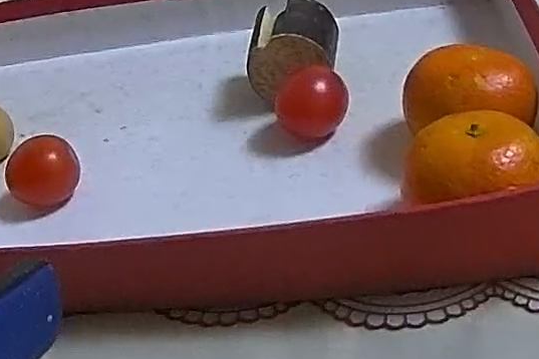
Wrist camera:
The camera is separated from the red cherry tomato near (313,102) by 0.262 meters.
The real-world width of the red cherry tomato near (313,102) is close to 0.027 meters.
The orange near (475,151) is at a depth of 0.198 meters.
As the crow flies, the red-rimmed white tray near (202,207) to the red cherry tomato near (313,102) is 0.053 meters.
